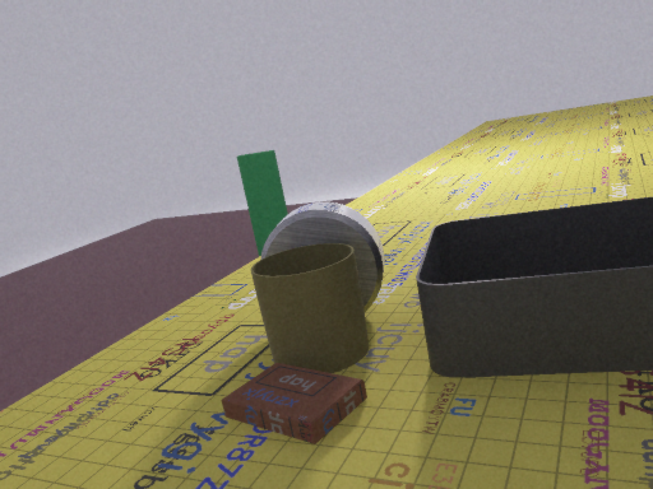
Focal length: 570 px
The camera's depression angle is 14 deg.
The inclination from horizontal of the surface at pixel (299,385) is 0 deg.
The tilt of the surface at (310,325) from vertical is 1 deg.
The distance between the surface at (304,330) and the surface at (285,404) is 2.0 in.
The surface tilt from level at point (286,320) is 89 deg.
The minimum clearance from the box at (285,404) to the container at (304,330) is 0.2 in.
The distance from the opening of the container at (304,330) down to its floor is 2.2 in.
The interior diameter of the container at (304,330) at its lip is 2.4 in.
